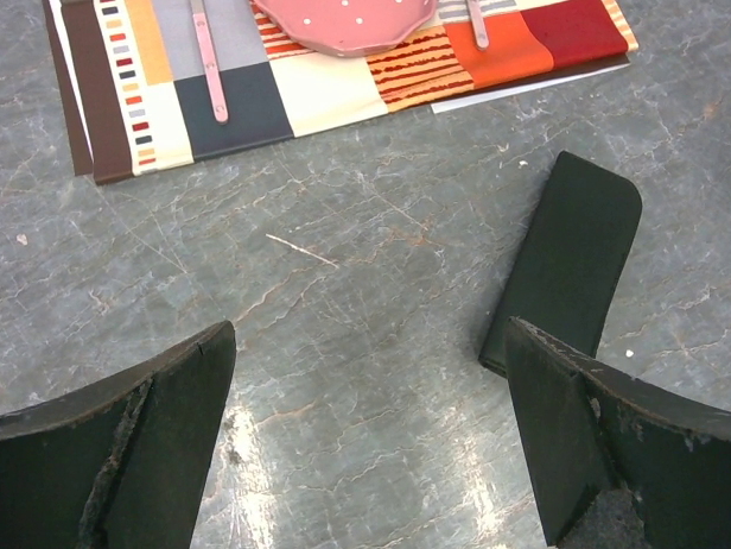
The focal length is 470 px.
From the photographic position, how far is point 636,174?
46.3cm

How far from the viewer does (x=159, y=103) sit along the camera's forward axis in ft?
1.41

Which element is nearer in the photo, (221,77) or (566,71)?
(221,77)

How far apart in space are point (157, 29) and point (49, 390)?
341 mm

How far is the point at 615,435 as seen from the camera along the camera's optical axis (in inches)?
3.17

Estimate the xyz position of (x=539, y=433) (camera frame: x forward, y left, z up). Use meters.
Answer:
(0.117, -0.044, -0.040)

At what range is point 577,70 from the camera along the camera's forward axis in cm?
48.6

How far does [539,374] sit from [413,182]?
1.109 ft

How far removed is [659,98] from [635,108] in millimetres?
34

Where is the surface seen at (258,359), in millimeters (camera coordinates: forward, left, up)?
(384, 88, -70)

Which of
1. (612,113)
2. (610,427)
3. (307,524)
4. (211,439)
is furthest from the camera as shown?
(612,113)

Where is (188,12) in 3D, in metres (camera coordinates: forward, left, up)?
(0.457, 0.174, 0.257)

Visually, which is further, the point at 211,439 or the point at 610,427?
the point at 211,439

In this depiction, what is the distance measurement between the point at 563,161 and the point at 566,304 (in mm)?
136

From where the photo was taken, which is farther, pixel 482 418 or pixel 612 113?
pixel 612 113

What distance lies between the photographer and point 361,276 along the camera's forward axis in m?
0.41

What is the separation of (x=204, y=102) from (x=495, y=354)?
0.35 meters

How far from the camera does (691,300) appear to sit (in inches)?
17.09

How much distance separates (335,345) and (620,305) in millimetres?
266

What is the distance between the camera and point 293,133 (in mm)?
433

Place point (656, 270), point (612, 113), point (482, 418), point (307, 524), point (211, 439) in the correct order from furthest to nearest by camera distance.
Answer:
point (612, 113) → point (656, 270) → point (482, 418) → point (307, 524) → point (211, 439)

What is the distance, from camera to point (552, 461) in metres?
0.11

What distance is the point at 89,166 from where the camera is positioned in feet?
1.34
